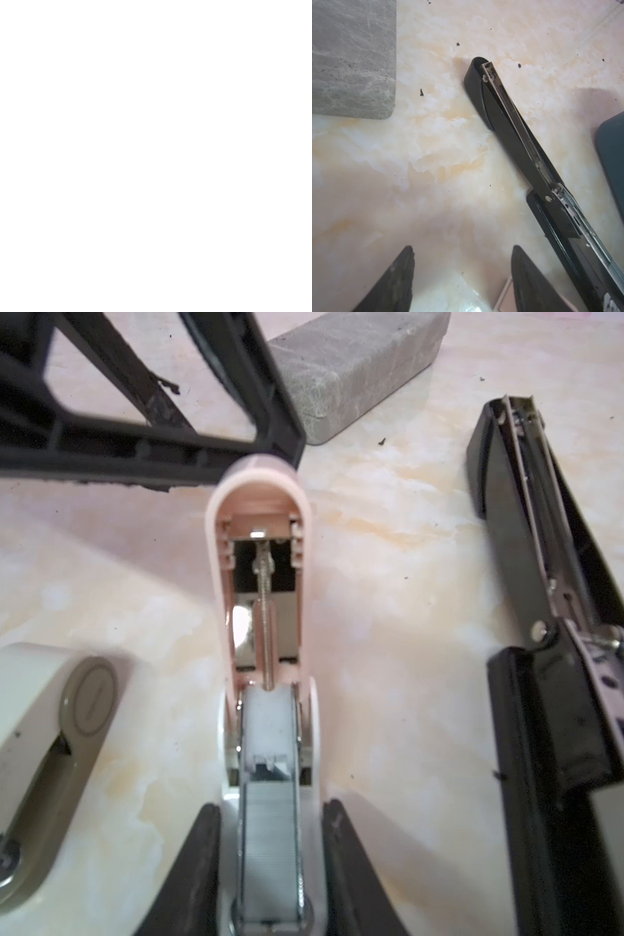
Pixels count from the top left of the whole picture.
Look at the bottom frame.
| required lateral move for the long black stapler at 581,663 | Right. |
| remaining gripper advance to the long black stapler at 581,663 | 0.016m. |
